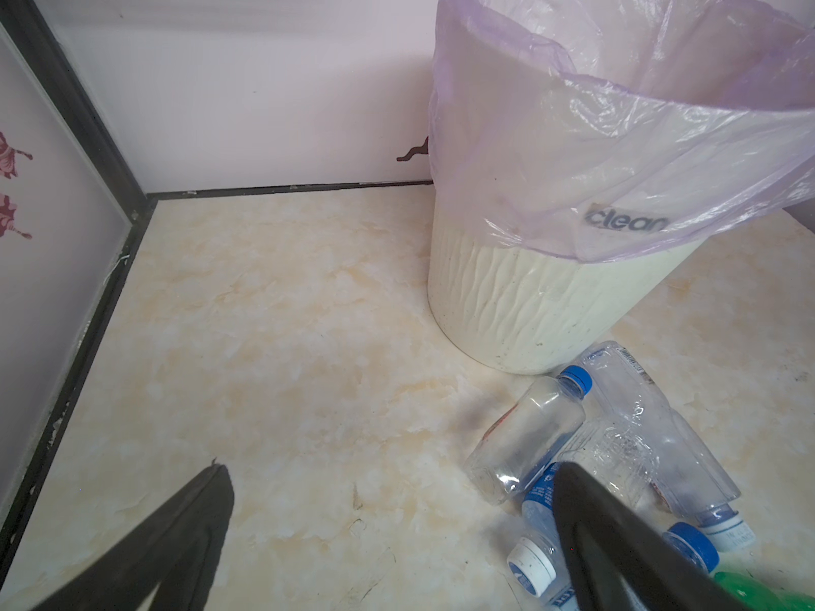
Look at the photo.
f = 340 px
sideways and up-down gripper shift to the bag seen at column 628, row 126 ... right by 12.1 cm and up by 8.0 cm
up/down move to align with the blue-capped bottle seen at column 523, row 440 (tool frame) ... down by 16.4 cm
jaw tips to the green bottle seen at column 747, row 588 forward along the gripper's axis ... 7.6 cm
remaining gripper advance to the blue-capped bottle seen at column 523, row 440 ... 15.7 cm
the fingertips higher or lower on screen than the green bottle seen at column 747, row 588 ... higher
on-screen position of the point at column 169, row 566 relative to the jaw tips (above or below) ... below
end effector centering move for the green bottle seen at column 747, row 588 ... right by 28.1 cm and down by 22.6 cm
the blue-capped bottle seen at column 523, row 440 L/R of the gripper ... right
